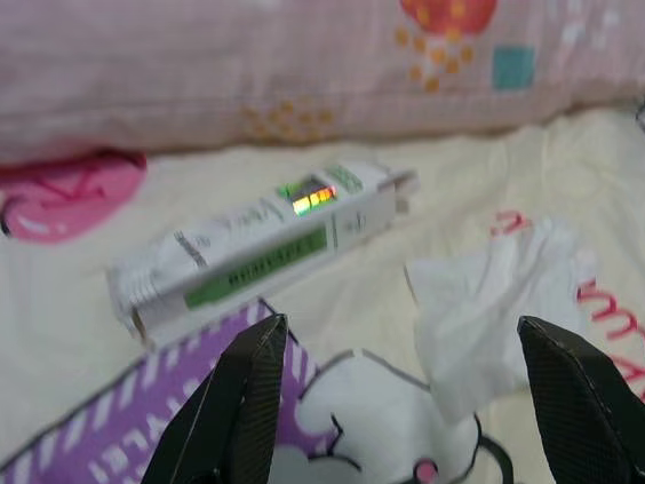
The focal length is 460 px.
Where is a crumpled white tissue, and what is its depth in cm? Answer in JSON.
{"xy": [493, 310], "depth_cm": 23.2}
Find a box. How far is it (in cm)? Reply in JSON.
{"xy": [264, 245], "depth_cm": 21.4}
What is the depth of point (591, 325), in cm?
26.1
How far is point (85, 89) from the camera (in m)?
0.203
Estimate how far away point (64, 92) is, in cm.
19.9
